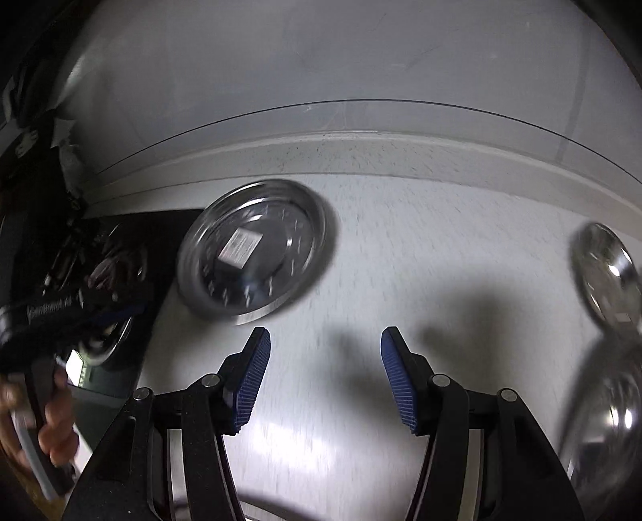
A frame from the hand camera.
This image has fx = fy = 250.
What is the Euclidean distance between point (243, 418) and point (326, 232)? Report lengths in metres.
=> 0.188 metres
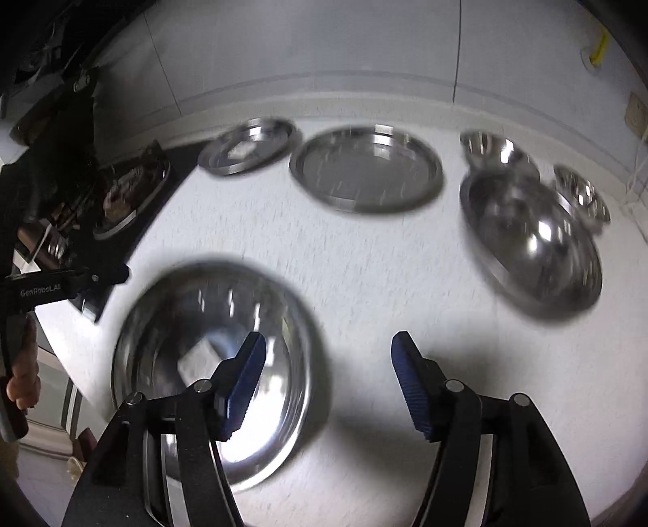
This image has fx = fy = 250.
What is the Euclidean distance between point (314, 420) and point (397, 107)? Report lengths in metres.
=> 0.453 metres
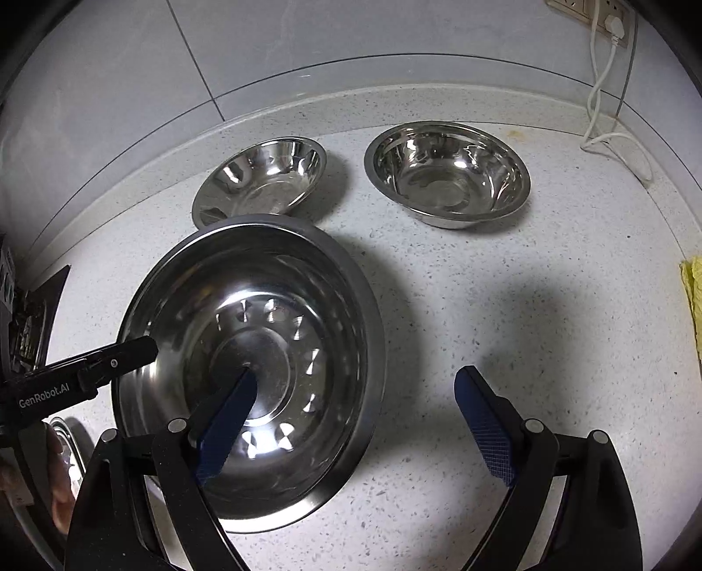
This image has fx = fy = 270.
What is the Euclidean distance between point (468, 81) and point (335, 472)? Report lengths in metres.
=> 0.366 metres
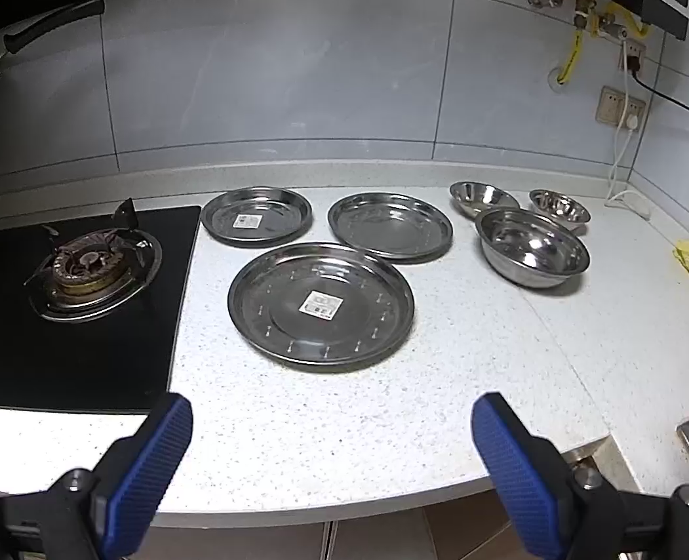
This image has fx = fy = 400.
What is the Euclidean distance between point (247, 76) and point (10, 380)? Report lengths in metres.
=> 0.551 metres
